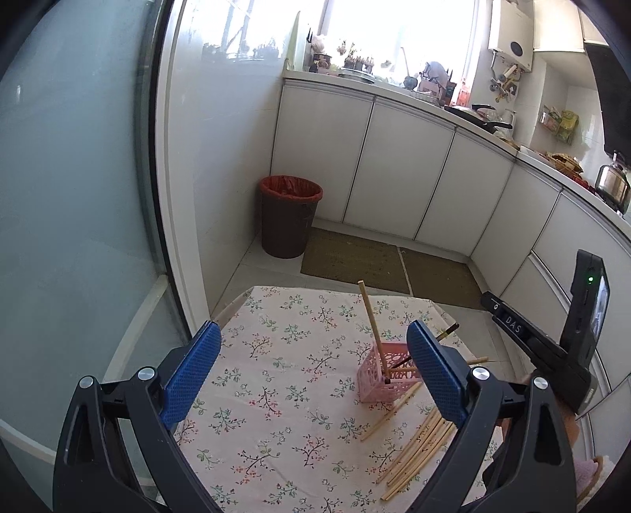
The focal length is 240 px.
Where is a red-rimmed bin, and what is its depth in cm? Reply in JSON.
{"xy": [290, 198], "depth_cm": 87.0}
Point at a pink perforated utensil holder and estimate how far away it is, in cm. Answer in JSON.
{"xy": [373, 389], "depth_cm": 33.2}
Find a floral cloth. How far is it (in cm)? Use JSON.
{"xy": [275, 424], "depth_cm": 31.4}
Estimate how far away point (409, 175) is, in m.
1.046
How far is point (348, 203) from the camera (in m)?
1.176
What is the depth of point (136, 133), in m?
0.159
